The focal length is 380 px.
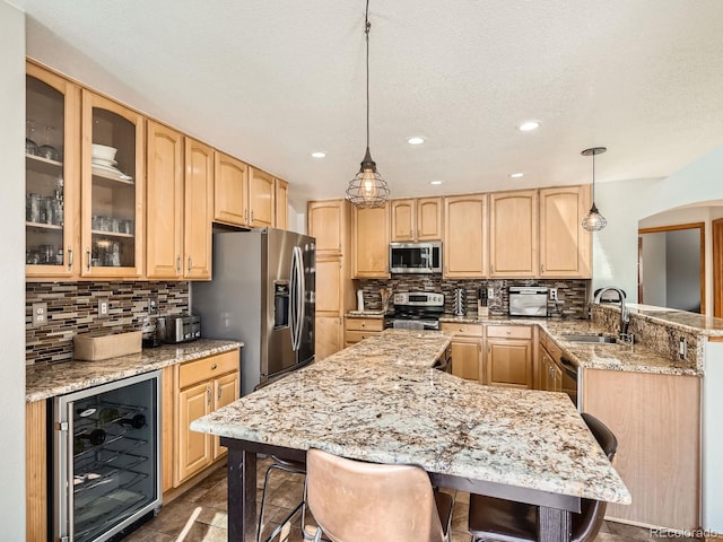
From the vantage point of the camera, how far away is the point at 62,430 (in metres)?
1.67

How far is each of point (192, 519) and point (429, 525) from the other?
180 cm

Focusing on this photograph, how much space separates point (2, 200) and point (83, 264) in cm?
61

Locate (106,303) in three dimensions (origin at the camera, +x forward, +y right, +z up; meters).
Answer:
(2.46, -1.65, -0.21)

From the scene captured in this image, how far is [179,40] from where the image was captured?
1580 millimetres

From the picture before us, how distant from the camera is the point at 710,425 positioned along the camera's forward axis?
6.31ft

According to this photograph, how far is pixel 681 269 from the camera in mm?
6086

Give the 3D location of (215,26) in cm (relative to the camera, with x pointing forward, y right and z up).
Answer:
(149, -57, 96)

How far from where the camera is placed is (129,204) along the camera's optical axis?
90.2 inches

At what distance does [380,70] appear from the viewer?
1816 millimetres

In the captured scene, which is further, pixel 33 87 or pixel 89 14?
pixel 33 87

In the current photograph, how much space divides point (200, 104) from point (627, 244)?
4.12 meters

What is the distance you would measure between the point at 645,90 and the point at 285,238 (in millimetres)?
2518

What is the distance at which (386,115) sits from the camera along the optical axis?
91.4 inches

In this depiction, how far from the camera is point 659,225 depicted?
4.98 m

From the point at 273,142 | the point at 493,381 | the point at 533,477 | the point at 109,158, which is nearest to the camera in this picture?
the point at 533,477

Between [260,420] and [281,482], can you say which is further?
[281,482]

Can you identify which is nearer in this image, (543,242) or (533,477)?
(533,477)

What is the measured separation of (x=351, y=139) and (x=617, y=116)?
1.68 metres

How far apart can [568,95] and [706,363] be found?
1.55 meters

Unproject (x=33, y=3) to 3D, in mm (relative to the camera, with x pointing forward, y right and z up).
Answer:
(1394, -1201, 978)

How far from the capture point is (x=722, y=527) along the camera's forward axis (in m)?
1.92

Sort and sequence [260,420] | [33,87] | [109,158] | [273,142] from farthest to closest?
1. [273,142]
2. [109,158]
3. [33,87]
4. [260,420]
